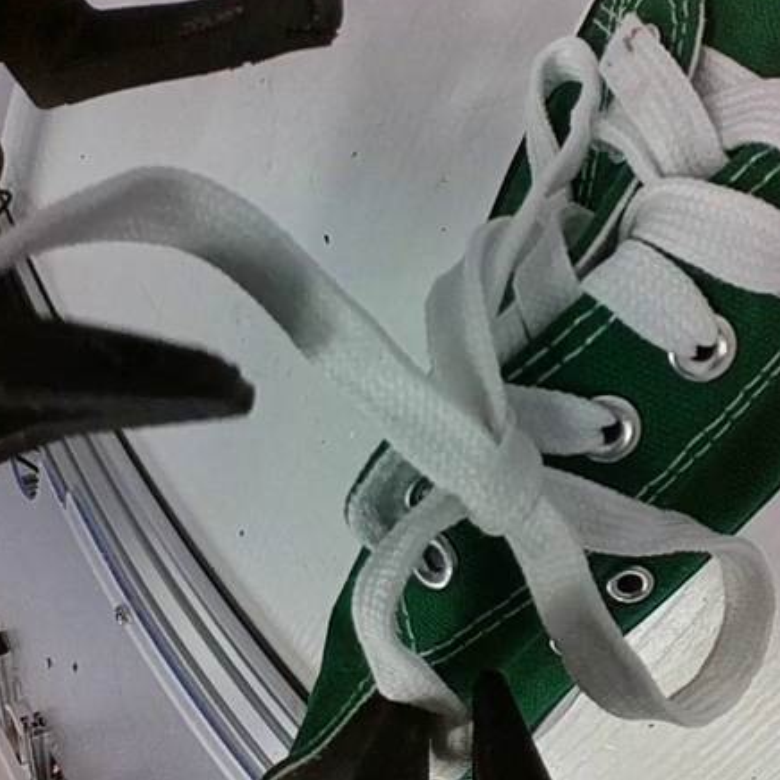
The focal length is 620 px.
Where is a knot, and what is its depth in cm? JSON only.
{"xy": [503, 498], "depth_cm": 7.2}
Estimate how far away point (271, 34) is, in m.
0.081
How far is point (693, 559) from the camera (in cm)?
9.7
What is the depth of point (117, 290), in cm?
28.2
